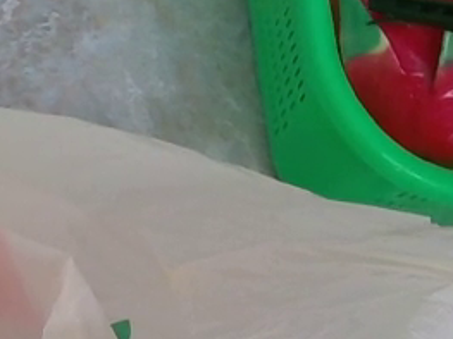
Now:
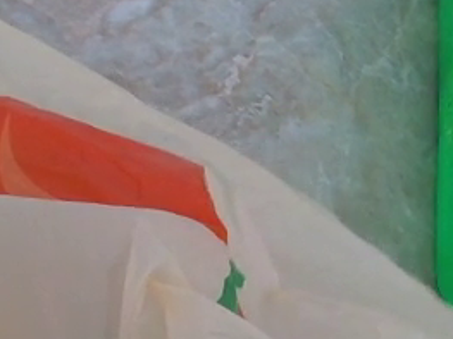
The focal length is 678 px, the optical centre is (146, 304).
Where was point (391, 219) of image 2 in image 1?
[216, 115]
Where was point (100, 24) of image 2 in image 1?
out of view
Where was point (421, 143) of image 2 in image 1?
[234, 28]
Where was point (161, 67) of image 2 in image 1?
out of view
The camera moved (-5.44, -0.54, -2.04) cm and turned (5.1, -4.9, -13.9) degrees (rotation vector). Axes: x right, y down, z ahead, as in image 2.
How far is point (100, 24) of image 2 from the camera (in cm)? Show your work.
In image 1: out of view, so can't triangulate
Depth by eye ≈ 36.7 cm
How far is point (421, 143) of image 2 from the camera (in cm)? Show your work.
In image 1: (234, 28)
Lens distortion: small
Without the rotation = (234, 28) rotated by (-5.1, 4.9, 13.9) degrees = (346, 127)
Shift in x = 346 - 421 = -75 px
Pixels from centre = 346 - 146 = 200 px
Depth = (focal length × move right - pixels from centre × move ahead) / shift = (678 × (-5.44) - 200 × (-2.04)) / (-75) = (-3688.32 - (-408)) / (-75) = -3280.32 / (-75) = 43.7 cm
